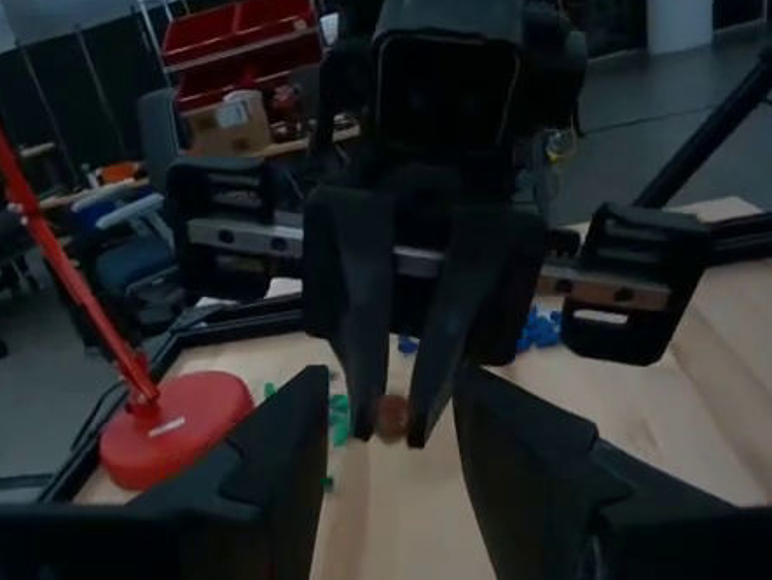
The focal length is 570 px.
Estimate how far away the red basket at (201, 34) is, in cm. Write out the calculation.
Physical size ≈ 47.7 cm
Opposite edges: (163, 45), (232, 26)
Size in pixels = √((232 − 163)² + (45 − 26)²) = 72 px
Distance from the camera = focal length × physical size / size in pixels = 570 × 47.7 / 72 = 377.6 cm
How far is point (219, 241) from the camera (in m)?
0.210
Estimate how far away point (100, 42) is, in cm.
420.3
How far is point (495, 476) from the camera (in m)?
0.086
